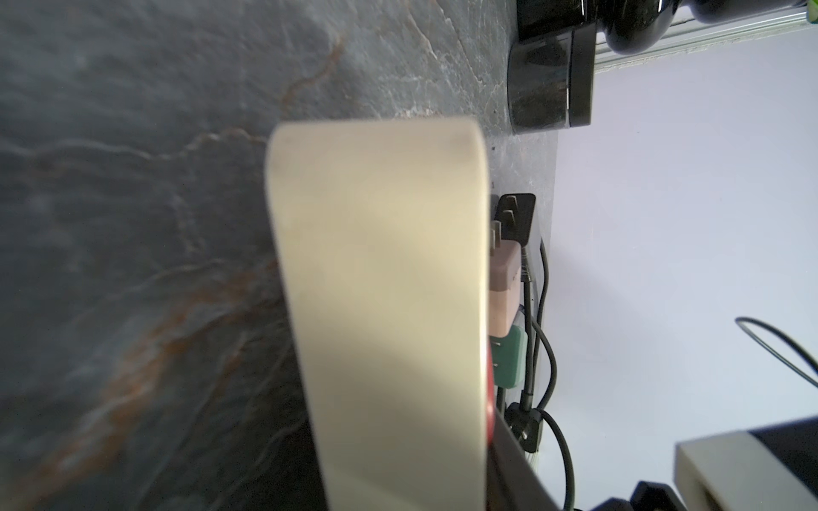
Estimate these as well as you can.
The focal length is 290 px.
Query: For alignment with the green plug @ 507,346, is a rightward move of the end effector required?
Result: yep
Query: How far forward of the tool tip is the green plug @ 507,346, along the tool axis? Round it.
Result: 0.08 m
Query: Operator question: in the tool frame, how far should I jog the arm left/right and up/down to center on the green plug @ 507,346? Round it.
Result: right by 0.06 m, then down by 0.05 m
